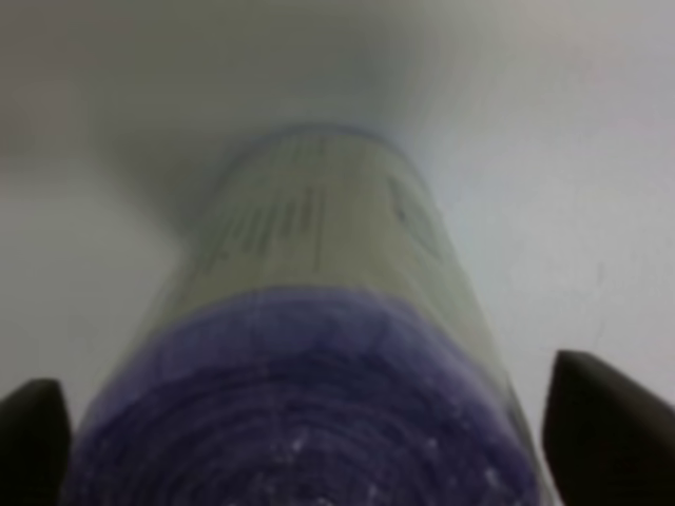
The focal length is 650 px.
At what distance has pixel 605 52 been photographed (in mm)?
168

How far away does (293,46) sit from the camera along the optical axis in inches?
6.58

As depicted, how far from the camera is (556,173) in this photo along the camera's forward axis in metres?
0.180

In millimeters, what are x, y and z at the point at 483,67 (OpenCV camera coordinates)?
(36, -52, 169)

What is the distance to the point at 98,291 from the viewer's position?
0.191 m

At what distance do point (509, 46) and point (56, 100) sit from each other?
119mm

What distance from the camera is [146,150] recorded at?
0.578ft

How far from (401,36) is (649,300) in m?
0.106

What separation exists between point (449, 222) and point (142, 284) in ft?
0.299

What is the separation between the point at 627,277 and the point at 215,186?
0.122m

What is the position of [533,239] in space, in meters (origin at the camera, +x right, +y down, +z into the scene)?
(0.054, -0.008, 0.187)

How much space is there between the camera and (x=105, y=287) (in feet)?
0.626

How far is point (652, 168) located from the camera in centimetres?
17.9

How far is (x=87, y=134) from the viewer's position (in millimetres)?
175

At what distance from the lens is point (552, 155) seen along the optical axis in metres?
0.178

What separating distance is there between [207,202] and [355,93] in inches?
2.01

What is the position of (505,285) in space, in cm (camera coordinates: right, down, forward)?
(4.8, 0.6, 19.2)
